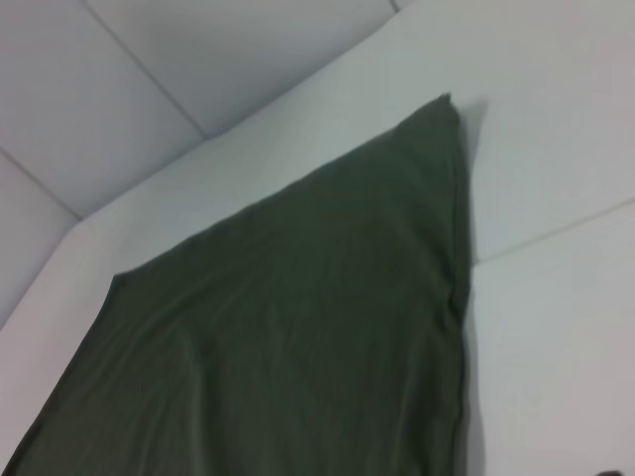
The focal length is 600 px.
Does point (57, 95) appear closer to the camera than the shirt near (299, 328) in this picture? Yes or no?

No

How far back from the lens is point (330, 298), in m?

0.465

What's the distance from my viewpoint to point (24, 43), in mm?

966

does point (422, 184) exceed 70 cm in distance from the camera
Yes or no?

No

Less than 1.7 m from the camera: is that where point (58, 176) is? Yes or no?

Yes

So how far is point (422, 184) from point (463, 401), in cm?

22.3

